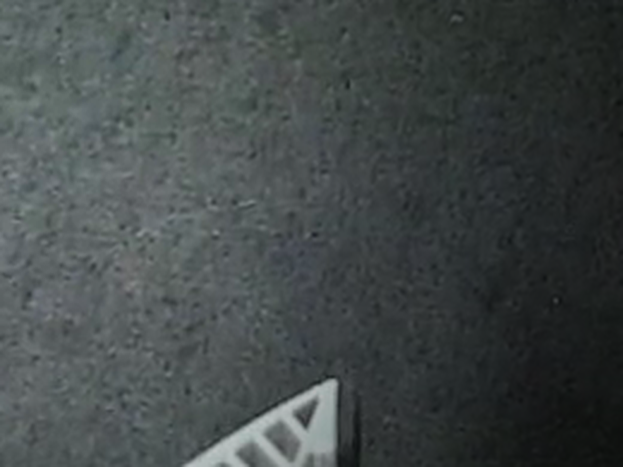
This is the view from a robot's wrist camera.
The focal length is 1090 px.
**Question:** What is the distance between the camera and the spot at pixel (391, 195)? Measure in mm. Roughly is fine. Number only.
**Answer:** 170

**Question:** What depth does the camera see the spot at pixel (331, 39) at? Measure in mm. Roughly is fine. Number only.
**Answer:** 174

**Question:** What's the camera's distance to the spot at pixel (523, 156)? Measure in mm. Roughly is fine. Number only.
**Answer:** 168

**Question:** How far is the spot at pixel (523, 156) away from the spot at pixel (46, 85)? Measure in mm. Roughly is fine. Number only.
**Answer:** 76

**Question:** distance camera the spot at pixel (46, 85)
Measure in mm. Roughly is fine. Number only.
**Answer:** 177

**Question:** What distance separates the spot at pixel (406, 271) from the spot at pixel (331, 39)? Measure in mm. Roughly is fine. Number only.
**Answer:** 39

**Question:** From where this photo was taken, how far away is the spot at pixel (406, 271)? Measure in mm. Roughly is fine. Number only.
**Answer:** 168

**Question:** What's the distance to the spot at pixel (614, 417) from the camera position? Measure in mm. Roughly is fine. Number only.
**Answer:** 162

